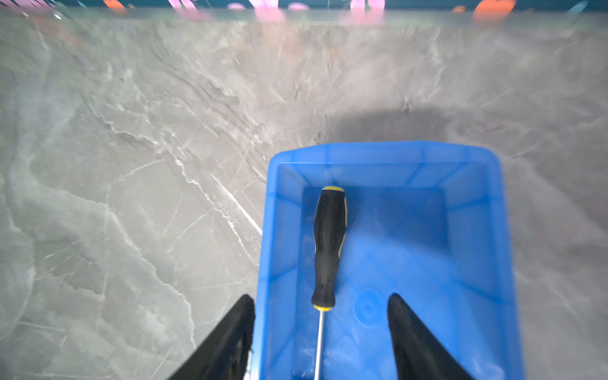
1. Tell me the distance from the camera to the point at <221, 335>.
6.8 centimeters.
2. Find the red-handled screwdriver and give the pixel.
No red-handled screwdriver in view.
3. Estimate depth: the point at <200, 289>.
19.5 centimeters.
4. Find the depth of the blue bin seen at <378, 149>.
13.0 centimeters.
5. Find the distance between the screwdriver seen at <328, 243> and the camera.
15.6 centimeters.
